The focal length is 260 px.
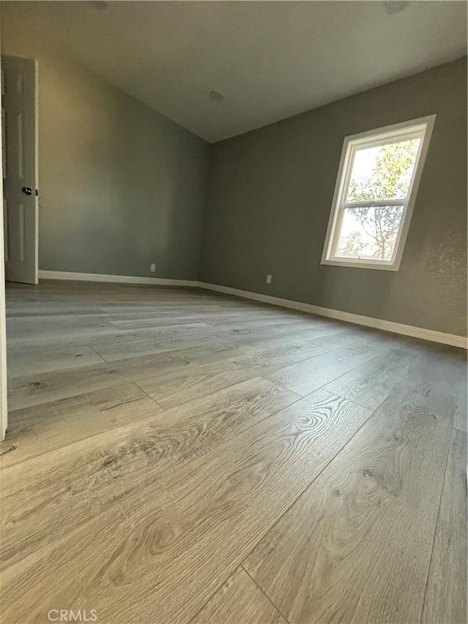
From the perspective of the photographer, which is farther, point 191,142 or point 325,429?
point 191,142

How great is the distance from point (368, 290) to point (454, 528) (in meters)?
2.68

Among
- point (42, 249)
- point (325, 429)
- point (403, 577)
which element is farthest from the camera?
point (42, 249)

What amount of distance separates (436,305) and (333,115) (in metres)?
2.51

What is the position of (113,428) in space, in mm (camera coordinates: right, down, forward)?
(-336, 325, 714)

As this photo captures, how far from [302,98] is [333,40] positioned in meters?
0.80

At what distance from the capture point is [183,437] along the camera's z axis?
72 cm

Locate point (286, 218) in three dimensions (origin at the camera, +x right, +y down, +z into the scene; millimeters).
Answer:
(740, -1326, 3621)

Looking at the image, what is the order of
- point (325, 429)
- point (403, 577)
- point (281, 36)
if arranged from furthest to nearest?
point (281, 36)
point (325, 429)
point (403, 577)

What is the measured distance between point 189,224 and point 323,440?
4334 mm

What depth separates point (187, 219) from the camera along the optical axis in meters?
4.46

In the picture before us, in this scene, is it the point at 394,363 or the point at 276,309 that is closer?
the point at 394,363

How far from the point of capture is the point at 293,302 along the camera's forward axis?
3.55 meters

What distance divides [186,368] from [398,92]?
3.51 meters

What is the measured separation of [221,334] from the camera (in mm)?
1783

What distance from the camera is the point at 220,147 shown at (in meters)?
4.39

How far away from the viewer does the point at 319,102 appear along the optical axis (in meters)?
3.13

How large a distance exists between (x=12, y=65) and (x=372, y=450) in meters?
4.00

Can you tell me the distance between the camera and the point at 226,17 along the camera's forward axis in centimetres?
223

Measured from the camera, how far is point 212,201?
180 inches

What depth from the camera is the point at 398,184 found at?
108 inches

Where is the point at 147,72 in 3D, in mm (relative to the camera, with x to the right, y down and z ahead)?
(-1013, -2795, 2988)

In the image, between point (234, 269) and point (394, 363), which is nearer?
point (394, 363)
